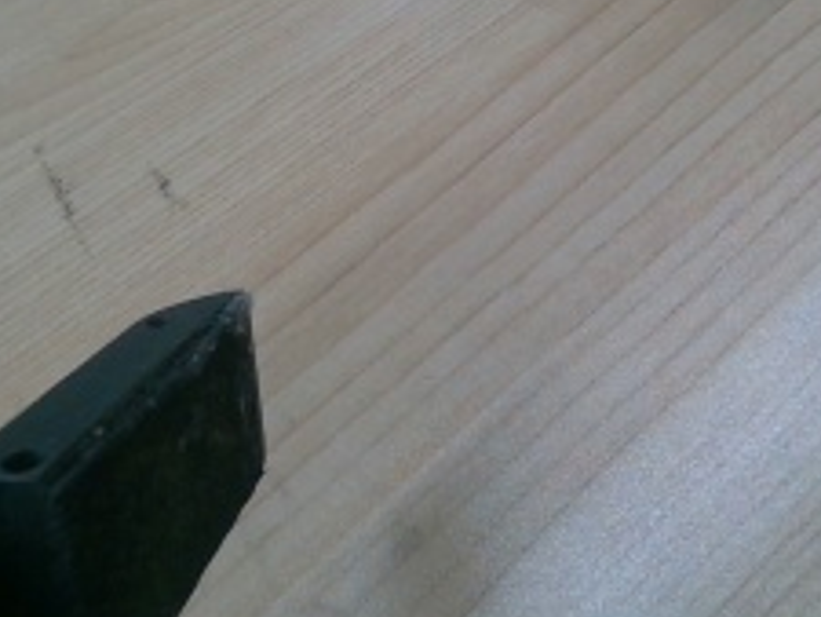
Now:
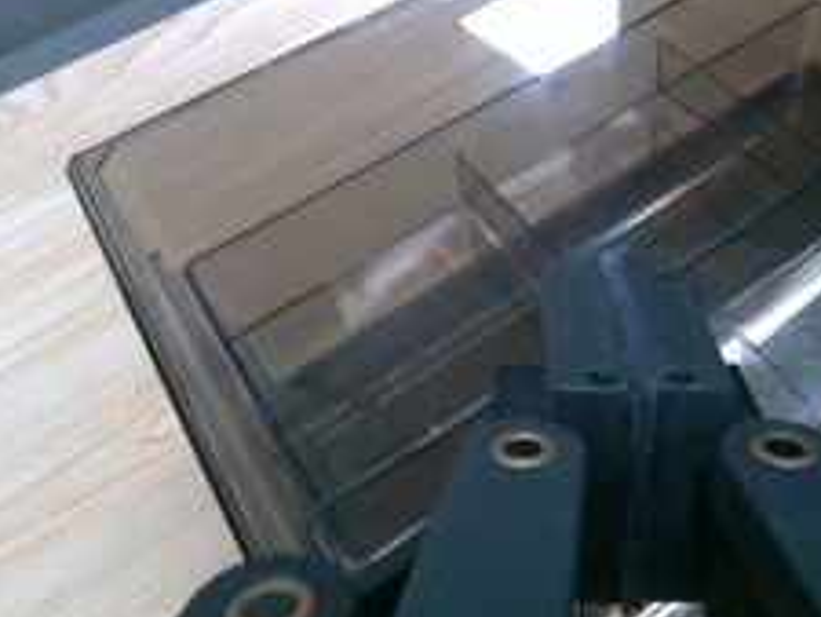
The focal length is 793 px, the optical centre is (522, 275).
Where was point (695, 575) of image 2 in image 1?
on the gripper
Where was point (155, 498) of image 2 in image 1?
out of view
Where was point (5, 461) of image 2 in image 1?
out of view
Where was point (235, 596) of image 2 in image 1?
on the gripper
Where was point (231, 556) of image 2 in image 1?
out of view
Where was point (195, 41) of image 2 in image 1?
out of view
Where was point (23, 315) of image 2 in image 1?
out of view
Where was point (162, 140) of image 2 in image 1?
out of view
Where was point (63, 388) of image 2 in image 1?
out of view
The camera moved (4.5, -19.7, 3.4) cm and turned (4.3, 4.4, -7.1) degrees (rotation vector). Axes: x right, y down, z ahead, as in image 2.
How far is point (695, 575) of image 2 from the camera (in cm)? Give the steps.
Same point in image 1: it moves with the camera, so can't triangulate
Depth: about 8.3 cm
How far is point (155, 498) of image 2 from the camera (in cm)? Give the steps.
Same point in image 1: out of view, so can't triangulate
Depth: about 21.7 cm
